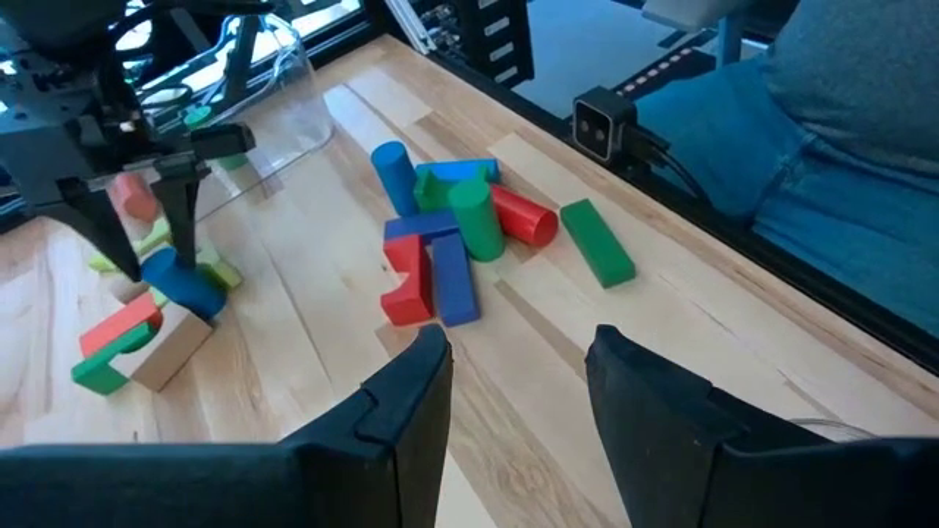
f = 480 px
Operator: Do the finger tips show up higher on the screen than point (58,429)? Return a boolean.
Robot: True.
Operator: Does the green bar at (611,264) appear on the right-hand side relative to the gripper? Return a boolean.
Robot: True
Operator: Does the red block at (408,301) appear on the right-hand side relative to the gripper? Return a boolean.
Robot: False
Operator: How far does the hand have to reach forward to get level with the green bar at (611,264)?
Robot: 20.7 cm or so.
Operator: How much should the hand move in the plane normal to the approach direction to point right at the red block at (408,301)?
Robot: Move the gripper 5.6 cm to the left and 7.6 cm down.
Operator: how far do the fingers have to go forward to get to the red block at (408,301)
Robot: Roughly 20.1 cm ahead of the tips.
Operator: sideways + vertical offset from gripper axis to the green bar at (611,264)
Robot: Aligning the claw with the green bar at (611,264) in the gripper's own frame takes 8.2 cm to the right and 5.2 cm down.
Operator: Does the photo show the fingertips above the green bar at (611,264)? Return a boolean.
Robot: False.
